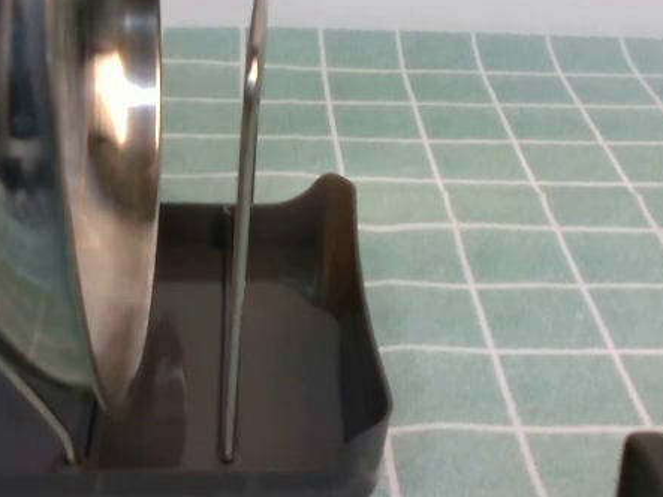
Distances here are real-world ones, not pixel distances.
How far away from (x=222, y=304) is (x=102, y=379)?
142mm

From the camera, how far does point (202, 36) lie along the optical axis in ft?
1.835

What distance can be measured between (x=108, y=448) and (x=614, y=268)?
239 millimetres

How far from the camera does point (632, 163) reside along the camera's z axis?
487 millimetres

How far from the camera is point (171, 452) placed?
0.316 m

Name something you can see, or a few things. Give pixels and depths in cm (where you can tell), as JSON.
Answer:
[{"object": "lid", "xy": [44, 129], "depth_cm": 17.6}, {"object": "dark tray", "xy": [289, 340], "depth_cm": 36.2}, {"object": "prong", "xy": [244, 174]}]

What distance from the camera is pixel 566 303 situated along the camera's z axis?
0.396 m

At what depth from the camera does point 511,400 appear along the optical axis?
34.9 centimetres

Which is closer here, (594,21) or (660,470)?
(660,470)

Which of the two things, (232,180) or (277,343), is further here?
(232,180)

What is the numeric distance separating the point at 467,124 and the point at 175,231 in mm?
187

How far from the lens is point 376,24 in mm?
572

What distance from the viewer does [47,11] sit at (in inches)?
6.58

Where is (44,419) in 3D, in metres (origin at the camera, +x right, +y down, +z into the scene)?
(-0.102, 0.061, 0.322)

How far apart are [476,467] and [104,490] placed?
128mm

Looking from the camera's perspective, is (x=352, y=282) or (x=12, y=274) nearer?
(x=12, y=274)

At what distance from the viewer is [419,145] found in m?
0.480

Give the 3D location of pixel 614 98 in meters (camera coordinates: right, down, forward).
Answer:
(0.166, -0.088, 0.537)
